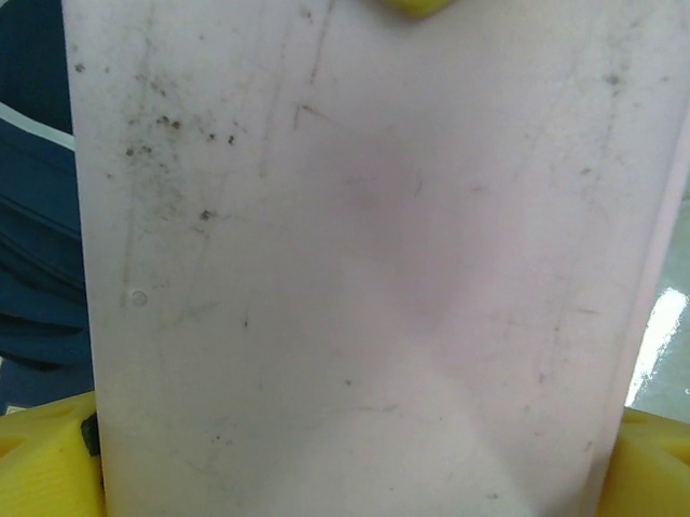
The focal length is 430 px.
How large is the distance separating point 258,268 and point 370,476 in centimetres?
3.9

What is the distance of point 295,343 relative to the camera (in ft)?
0.211

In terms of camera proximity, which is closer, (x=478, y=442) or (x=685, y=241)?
(x=478, y=442)

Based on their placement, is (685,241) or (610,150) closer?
(610,150)

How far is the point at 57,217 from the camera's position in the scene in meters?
0.271

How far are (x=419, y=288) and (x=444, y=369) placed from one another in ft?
0.045

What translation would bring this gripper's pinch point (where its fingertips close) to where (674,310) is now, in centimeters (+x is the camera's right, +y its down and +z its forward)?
(20.4, -0.5, 16.1)

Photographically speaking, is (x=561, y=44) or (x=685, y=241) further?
(x=685, y=241)

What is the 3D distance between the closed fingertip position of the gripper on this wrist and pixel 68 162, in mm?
270

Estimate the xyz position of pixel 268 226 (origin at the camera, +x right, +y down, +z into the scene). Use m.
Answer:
(-0.010, -0.005, 0.061)

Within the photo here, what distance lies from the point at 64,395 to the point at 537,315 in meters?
0.358

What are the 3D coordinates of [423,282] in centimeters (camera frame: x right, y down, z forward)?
(1.2, 0.3, 6.2)

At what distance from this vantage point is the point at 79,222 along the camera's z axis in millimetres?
270

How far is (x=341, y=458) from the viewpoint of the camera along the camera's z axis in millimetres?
69

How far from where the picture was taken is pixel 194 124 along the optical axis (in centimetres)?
5.8

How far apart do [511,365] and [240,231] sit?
0.148 ft

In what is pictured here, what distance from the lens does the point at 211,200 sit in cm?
6.0

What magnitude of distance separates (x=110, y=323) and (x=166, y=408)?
0.053ft

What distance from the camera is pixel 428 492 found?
70mm

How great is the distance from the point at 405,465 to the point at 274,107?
0.059 m

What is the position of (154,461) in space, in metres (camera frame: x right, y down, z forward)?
(-0.031, 0.033, 0.070)

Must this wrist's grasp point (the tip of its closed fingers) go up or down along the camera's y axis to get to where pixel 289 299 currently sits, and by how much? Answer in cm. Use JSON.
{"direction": "up", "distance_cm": 2.9}

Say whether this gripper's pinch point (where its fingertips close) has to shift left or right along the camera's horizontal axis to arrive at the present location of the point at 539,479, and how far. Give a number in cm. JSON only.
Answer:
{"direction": "right", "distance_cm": 3.2}

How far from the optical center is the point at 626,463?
0.227ft

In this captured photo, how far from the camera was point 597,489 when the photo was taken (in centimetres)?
7.4
